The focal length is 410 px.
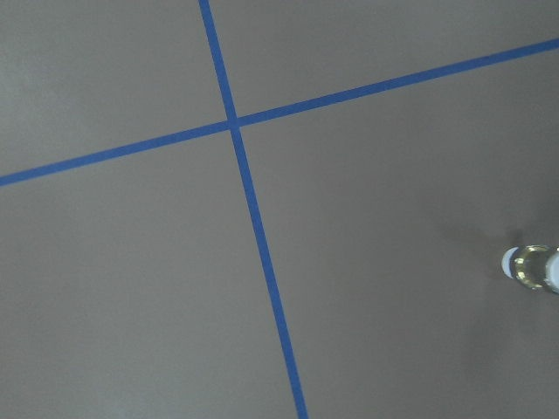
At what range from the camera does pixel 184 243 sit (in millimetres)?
416

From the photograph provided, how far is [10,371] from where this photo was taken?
16.17 inches

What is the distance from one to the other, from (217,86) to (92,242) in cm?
20.5

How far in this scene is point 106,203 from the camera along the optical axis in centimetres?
41.5

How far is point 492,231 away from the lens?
1.378 ft

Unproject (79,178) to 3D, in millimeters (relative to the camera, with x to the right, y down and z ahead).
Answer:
(-205, -34, 416)

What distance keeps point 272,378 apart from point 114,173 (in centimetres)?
26.5

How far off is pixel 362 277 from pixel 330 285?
0.034 metres

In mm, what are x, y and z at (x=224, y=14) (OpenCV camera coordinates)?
(-58, -205, 421)

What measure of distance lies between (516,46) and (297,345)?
387 mm

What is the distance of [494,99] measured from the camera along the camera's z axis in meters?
0.423

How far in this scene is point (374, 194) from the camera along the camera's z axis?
0.419 meters

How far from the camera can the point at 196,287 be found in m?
0.415

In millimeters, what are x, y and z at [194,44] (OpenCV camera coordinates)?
(-88, -173, 420)

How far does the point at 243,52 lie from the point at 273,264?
22.1 cm

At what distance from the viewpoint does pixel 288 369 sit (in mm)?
415

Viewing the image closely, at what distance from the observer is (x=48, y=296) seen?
41.3cm

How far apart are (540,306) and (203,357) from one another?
351mm
